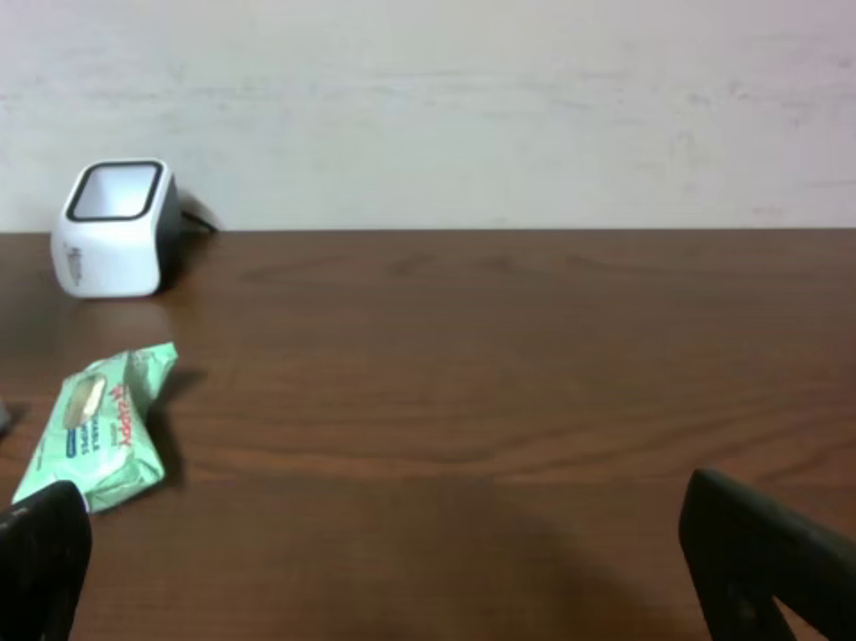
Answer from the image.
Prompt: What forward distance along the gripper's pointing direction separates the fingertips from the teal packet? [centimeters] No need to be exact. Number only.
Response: 16

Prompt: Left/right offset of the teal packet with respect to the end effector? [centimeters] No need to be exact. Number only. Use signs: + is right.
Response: -14

